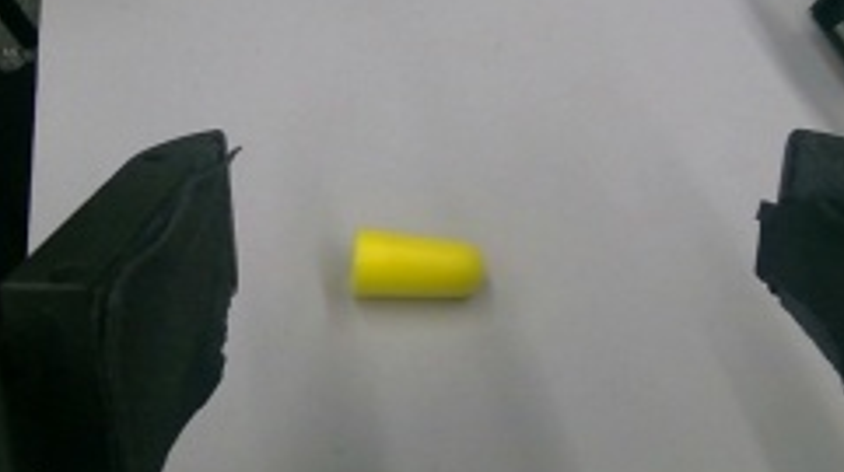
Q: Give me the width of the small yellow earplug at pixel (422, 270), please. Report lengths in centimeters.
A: 1.2 cm
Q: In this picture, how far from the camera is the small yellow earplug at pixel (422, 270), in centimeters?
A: 13.8 cm
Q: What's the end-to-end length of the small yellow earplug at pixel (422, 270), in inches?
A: 1.0 in
